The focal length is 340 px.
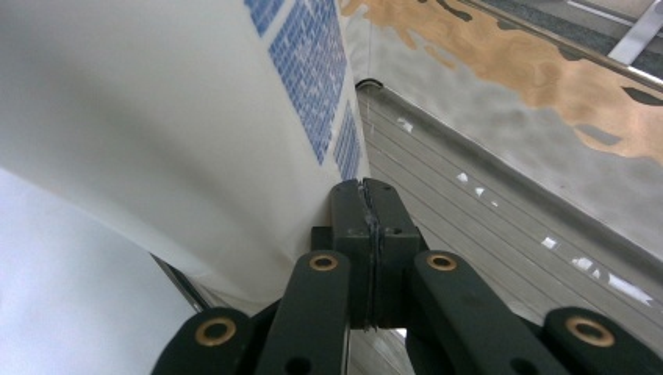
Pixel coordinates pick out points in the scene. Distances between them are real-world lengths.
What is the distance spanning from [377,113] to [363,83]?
27 millimetres

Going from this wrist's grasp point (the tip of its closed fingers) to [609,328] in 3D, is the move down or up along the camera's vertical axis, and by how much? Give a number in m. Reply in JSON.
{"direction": "down", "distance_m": 0.017}

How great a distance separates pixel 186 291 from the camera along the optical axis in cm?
16.5

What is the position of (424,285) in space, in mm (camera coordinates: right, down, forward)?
(18, 19, 65)

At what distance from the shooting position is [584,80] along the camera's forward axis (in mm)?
131

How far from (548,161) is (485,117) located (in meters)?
0.037

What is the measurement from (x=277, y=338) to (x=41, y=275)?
0.187 metres

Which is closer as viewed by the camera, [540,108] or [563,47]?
[563,47]

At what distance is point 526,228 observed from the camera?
16.9 centimetres

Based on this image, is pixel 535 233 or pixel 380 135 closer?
pixel 535 233

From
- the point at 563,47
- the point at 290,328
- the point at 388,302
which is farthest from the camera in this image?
the point at 563,47

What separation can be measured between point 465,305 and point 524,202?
0.141m

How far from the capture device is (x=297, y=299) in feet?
0.202

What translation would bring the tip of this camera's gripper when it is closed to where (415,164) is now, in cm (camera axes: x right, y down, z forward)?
(3.8, -1.9, 7.9)

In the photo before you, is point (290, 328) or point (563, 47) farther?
point (563, 47)

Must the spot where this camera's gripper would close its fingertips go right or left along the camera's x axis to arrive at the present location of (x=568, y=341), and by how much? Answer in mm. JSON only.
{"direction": "right", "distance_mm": 29}

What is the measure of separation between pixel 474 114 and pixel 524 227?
0.064 m

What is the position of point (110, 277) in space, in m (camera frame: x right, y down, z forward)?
(-0.112, 0.046, 0.172)

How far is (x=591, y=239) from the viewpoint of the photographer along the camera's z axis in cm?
16.4

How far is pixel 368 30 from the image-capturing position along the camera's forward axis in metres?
0.200

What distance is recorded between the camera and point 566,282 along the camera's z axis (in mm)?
156

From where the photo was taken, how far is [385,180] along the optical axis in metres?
0.187

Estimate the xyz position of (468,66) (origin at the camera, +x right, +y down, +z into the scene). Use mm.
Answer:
(67, -59, 166)

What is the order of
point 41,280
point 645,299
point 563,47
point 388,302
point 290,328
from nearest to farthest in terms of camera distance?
1. point 290,328
2. point 388,302
3. point 563,47
4. point 645,299
5. point 41,280

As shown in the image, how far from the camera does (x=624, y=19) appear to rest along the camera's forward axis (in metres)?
1.154

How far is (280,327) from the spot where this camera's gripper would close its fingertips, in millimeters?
62
